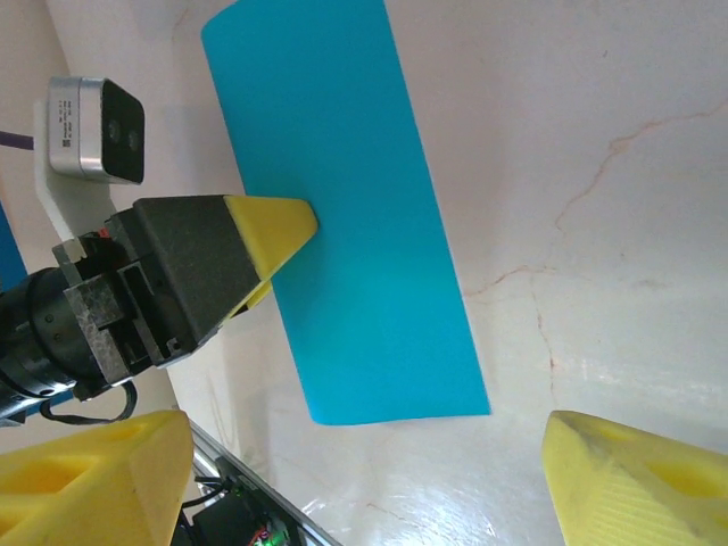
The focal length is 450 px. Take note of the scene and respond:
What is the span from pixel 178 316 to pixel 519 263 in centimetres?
13.0

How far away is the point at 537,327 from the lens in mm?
157

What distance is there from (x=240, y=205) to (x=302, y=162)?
75 mm

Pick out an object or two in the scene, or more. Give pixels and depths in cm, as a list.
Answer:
- table (590,171): 12.8 cm

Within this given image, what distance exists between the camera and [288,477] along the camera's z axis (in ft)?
1.346

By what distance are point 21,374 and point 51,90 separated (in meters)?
0.125

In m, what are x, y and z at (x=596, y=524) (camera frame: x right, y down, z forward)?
(0.039, 0.042, 0.074)

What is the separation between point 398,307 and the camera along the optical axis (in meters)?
0.213

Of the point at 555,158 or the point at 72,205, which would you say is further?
the point at 72,205

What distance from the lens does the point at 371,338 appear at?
23.5 cm

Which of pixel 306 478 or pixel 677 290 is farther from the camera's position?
pixel 306 478

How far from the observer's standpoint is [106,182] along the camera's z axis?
0.210 meters

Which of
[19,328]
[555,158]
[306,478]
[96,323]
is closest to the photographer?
[555,158]

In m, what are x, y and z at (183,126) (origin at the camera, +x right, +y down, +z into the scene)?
(-0.144, -0.118, 0.358)

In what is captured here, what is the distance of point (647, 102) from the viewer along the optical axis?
0.370ft

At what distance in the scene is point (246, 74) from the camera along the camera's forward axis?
26.0cm

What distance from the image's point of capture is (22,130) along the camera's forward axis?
62.9cm

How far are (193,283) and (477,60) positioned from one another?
12.8 cm
